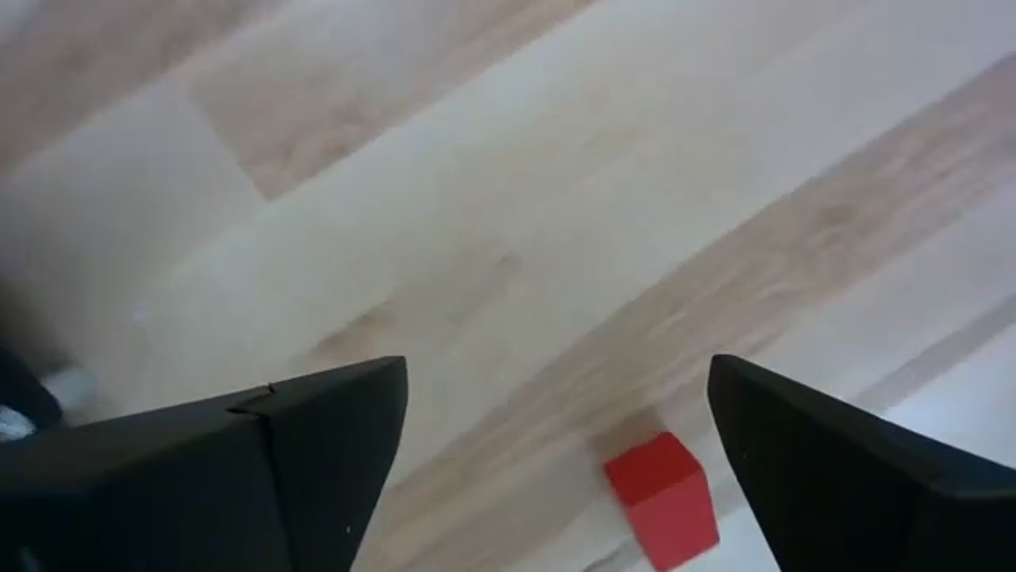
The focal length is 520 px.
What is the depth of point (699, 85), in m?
0.169
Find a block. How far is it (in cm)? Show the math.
Location: (654, 475)
Edge pixels: (629, 520), (706, 481)
Size in pixels = sqrt((706 - 629)^2 + (520 - 481)^2) = 86 px
True size: about 3.1 cm
Distance = focal length * true size / size in pixels = 520 * 3.1 / 86 = 18.7 cm
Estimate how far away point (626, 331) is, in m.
0.187
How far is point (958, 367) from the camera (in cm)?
22.3
